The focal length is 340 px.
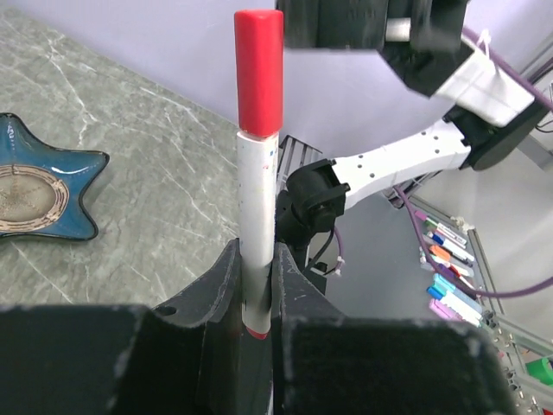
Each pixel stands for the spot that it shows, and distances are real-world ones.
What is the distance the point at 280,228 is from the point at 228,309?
0.451m

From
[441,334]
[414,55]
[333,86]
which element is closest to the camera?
[441,334]

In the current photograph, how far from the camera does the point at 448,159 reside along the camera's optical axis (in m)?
0.462

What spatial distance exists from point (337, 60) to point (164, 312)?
0.674 metres

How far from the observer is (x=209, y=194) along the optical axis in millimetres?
562

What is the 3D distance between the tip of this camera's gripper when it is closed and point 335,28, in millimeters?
139

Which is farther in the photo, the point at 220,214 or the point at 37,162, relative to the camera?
the point at 220,214

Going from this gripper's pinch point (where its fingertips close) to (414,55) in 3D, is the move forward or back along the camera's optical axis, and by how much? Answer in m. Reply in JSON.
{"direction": "forward", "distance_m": 0.142}

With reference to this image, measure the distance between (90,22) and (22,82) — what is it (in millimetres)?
229

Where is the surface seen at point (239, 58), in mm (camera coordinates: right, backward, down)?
(-9, -83, -37)

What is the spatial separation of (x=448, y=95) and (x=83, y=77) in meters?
0.593

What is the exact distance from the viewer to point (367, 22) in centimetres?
19.3

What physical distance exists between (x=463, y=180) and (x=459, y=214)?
0.116m

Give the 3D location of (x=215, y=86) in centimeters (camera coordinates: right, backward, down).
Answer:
(-12.9, -72.7, -26.7)

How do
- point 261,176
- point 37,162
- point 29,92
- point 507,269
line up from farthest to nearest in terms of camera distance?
point 507,269, point 29,92, point 37,162, point 261,176

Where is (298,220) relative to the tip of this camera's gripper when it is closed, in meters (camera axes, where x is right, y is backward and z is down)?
(0.040, -0.356, -0.001)

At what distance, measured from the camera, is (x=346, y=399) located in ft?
0.099

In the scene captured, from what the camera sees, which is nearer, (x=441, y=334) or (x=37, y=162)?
(x=441, y=334)

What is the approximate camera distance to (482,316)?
671 millimetres

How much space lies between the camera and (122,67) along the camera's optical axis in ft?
2.188

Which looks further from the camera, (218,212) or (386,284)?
(386,284)

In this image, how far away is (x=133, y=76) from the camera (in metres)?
0.666

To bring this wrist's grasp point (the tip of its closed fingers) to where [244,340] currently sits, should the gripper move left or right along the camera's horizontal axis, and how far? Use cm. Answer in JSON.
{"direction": "left", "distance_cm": 3.4}

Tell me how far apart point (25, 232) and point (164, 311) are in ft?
1.270

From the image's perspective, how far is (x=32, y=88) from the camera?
0.532 meters

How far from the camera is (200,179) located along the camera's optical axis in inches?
22.61

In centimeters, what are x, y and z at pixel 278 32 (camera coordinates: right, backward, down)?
(0.1, -8.1, -4.3)
